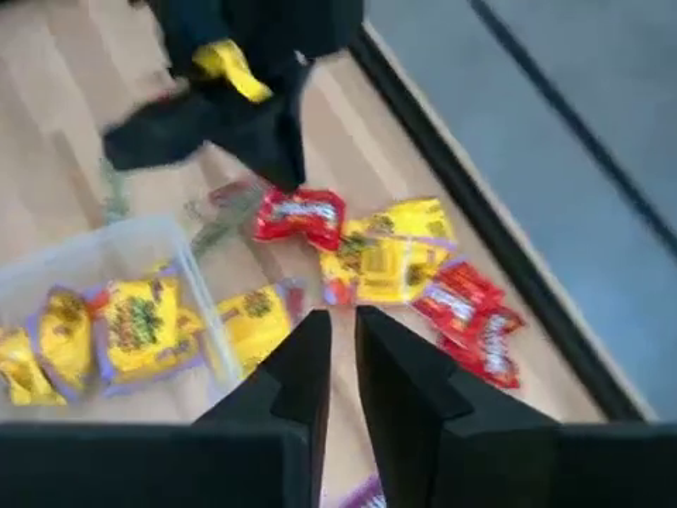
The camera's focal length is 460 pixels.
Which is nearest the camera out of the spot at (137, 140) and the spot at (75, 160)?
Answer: the spot at (137, 140)
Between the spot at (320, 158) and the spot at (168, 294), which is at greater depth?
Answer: the spot at (320, 158)
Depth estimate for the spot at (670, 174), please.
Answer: ~1.598 m
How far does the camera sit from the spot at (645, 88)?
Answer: ~1.707 m
